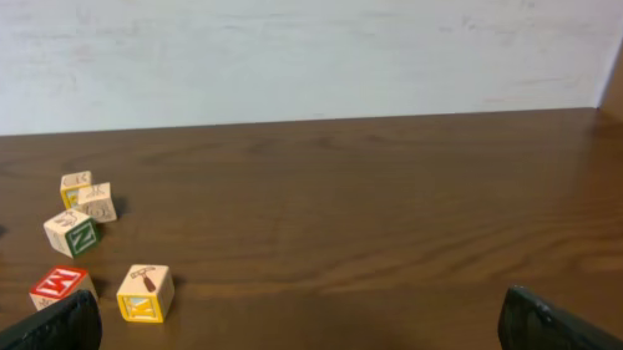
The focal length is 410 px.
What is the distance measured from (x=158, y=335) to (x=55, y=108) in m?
0.418

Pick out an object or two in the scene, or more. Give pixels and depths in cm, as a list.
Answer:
- pale yellow block (143, 290): 28.3 cm
- red block (60, 287): 28.2 cm

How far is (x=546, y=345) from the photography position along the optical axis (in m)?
0.081

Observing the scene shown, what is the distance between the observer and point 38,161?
0.500 meters

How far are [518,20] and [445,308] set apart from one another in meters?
0.440

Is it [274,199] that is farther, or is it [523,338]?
[274,199]

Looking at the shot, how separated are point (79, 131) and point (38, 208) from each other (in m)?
0.189

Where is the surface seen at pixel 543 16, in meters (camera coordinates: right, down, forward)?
(0.316, -0.216, 0.563)

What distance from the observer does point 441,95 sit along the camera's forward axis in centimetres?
60.6

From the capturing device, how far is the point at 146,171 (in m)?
0.482

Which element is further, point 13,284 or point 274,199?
point 274,199

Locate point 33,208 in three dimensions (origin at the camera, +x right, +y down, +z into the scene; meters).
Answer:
(-0.296, 0.036, 0.413)

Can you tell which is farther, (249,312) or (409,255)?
(409,255)

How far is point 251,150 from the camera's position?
0.534 metres

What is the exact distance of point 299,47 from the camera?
1.777ft

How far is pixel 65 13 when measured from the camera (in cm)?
48.9

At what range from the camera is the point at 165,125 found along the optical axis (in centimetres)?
57.5

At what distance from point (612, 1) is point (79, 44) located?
2.324 feet
